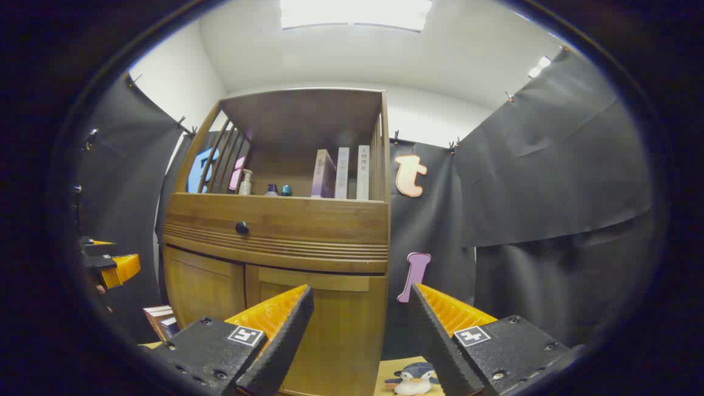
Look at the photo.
Query: Find the distance between the surface at (x=477, y=236) and the camera. Measure in inches. Reply in plain English.
Result: 30.1 in or so.
Query: Checking: how far is the surface at (x=315, y=98) from my camera right now? Measure in inches. Reply in plain English.
Result: Close to 22.9 in.
Query: If you stretched a string from the surface at (x=315, y=98) straight to the surface at (x=260, y=124), how long would it be? Measure in inches. Reply in plain English.
Result: The distance is about 10.0 in.
Query: Estimate the distance that separates the surface at (x=239, y=244) and the surface at (x=521, y=257). Measure in inches. Reply in plain English.
Result: 34.1 in
Query: Could you estimate how much farther the surface at (x=521, y=257) is from the camera than the surface at (x=239, y=244)? Measure in inches. Reply in plain English.
Result: Roughly 5.5 in.
